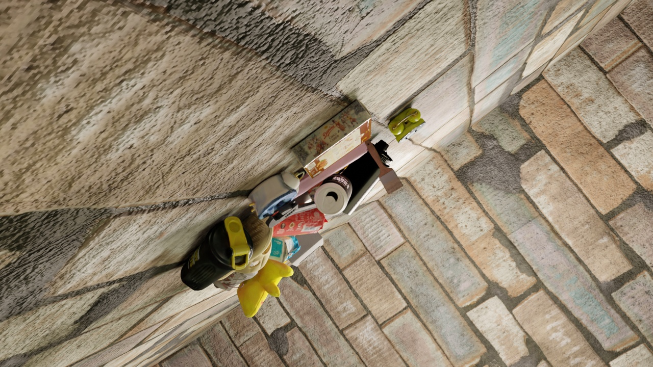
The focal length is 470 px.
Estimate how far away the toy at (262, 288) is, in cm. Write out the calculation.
Edges: (242, 310), (290, 266)
Actual span across the view ≈ 18.9 cm
Apparent span = √((290 − 242)² + (310 − 266)²) = 65 px
Distance = focal length × actual span ÷ apparent span = 470 × 18.9 ÷ 65 = 136.7 cm
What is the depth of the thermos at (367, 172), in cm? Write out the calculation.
Edges: (389, 155), (343, 213)
Actual span across the view ≈ 18.8 cm
Apparent span = √((389 − 343)² + (213 − 155)²) = 74 px
Distance = focal length × actual span ÷ apparent span = 470 × 18.8 ÷ 74 = 119.4 cm
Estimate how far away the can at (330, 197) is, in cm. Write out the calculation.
Edges: (333, 174), (333, 215)
Actual span across the view ≈ 9.2 cm
Apparent span = 215 − 174 = 41 px
Distance = focal length × actual span ÷ apparent span = 470 × 9.2 ÷ 41 = 105.5 cm
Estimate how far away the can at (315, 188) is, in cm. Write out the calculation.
Edges: (330, 176), (311, 199)
Actual span across the view ≈ 7.4 cm
Apparent span = √((330 − 311)² + (199 − 176)²) = 30 px
Distance = focal length × actual span ÷ apparent span = 470 × 7.4 ÷ 30 = 115.9 cm
